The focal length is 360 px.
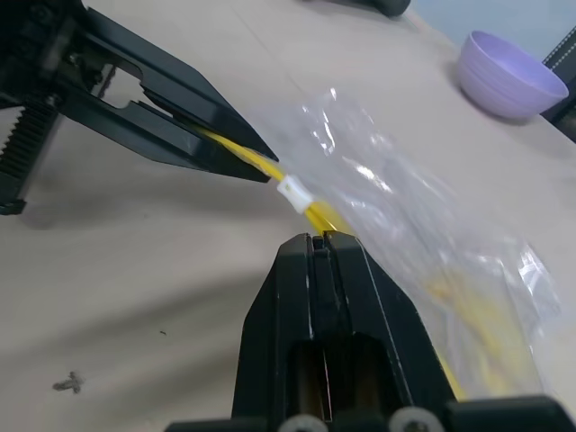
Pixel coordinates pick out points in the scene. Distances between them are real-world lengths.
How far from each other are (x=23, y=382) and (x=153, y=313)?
4.1cm

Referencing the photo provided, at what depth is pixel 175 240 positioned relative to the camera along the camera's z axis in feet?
0.490

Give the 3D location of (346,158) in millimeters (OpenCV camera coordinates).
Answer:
(40, -37, 235)

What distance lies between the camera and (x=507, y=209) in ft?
0.909

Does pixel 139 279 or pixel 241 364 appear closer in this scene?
pixel 241 364

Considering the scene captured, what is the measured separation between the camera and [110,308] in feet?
0.412

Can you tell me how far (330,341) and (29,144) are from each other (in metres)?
0.121

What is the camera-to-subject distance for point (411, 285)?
0.187 metres

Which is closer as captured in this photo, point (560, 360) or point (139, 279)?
point (139, 279)

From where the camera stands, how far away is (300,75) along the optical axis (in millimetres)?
287

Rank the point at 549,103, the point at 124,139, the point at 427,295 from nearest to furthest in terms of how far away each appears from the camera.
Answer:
1. the point at 124,139
2. the point at 427,295
3. the point at 549,103

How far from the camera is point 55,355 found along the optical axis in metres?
0.110

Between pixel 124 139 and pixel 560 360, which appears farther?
pixel 560 360

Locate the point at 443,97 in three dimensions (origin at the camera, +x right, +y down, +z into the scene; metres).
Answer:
(0.172, -0.127, 0.385)

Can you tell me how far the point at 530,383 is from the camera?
17.5 cm

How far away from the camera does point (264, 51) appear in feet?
0.950

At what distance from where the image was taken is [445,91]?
39.9cm

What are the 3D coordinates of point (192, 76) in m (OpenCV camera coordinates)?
(-0.032, -0.048, 0.123)

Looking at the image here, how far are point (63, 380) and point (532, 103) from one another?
0.481 metres

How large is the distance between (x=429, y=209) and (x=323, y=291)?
18.4 cm

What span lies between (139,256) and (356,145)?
16.6cm

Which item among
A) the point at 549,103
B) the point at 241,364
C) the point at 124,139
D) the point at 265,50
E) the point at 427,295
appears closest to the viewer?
the point at 241,364

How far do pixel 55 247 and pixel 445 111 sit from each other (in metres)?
0.364
